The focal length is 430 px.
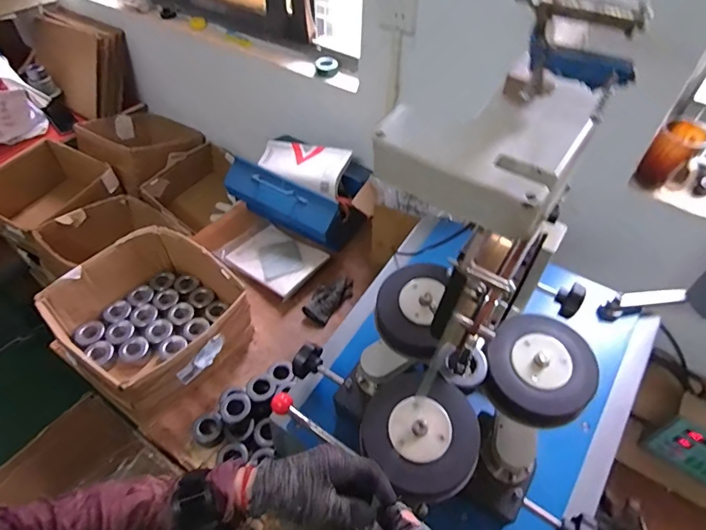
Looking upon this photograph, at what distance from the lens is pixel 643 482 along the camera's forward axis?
86.6cm

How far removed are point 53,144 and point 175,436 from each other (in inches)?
45.85

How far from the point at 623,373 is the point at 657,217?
1.109ft

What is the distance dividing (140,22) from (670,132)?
62.76 inches

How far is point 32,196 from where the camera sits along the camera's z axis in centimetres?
149.4

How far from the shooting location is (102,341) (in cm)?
97.7

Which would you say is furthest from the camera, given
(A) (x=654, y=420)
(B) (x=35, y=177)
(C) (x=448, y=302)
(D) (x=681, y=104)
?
(B) (x=35, y=177)

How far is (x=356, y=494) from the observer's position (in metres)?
0.43

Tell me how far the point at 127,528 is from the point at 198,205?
132.4cm

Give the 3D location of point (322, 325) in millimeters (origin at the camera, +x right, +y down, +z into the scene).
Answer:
(-76, 150, 1080)

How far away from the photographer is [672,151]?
2.577ft

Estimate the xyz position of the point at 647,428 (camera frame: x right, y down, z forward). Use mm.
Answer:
(615, 343, 909)

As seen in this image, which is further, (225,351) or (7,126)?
(7,126)

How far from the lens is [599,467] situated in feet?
2.20

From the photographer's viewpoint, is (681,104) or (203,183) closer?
(681,104)

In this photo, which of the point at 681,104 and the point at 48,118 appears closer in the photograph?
the point at 681,104

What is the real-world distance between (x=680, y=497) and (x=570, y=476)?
35.8cm

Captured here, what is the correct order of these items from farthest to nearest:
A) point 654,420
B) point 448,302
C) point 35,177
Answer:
point 35,177
point 654,420
point 448,302

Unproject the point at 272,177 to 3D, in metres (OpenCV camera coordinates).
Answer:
(-0.214, -0.233, 1.152)

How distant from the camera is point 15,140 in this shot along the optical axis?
149.1cm

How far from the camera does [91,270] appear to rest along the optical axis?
0.97 meters

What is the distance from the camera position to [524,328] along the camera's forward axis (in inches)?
22.21

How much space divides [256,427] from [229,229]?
635 mm
